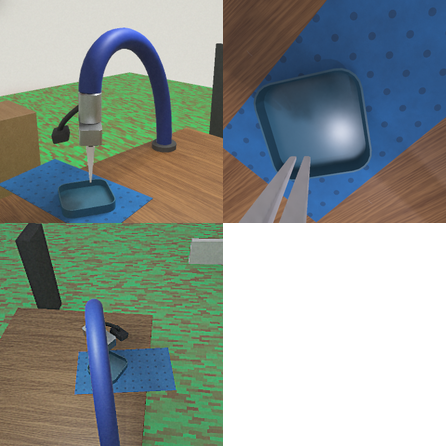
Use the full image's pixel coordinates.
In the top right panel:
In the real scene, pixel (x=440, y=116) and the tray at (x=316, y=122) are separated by 18 cm, point to point.
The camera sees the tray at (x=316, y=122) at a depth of 18 cm.
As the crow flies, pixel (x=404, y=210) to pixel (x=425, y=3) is 31 cm.
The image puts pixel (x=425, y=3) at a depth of 15 cm.
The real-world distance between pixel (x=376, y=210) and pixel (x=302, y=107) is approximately 22 cm.
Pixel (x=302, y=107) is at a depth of 17 cm.
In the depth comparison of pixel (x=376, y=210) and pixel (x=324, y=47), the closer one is pixel (x=324, y=47).
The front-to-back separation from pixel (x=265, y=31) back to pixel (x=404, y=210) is 6 cm.
